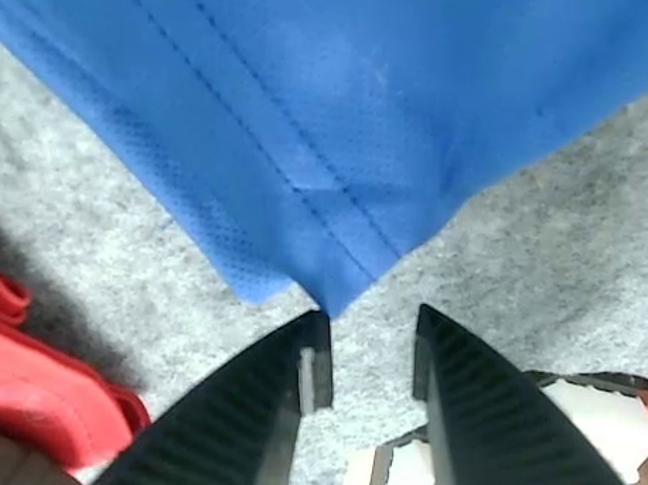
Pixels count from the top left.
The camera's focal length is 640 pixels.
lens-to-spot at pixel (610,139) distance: 0.140m
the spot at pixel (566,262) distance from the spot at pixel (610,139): 0.050m
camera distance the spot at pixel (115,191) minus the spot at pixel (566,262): -0.049m
